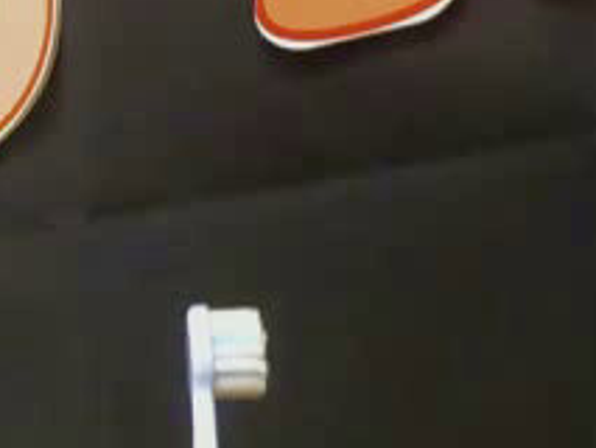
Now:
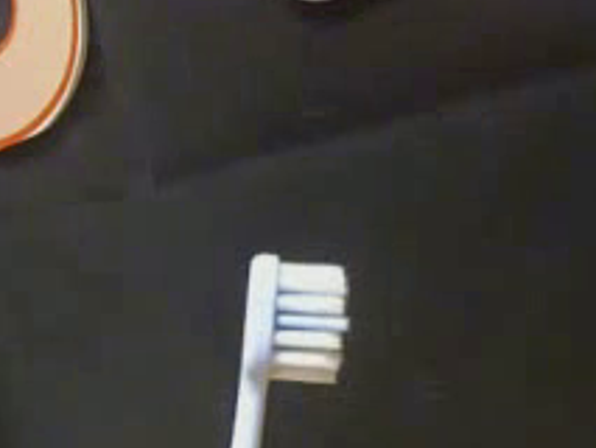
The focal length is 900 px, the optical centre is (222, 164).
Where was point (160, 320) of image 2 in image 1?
[60, 362]
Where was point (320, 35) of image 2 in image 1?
[287, 85]
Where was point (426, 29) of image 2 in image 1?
[389, 91]
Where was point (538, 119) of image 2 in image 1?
[484, 181]
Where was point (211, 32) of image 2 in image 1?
[179, 72]
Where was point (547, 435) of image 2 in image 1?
out of view
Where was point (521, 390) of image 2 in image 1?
out of view
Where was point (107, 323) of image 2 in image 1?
[1, 353]
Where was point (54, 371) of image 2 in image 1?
out of view
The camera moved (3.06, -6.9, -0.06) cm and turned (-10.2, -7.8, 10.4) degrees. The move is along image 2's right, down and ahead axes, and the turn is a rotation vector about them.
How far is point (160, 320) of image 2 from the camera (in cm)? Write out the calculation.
In image 1: (60, 362)
Lens distortion: too large to triangulate
Estimated depth ≈ 57.8 cm
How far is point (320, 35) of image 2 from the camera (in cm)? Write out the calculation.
In image 1: (287, 85)
Lens distortion: too large to triangulate
Estimated depth ≈ 46.6 cm
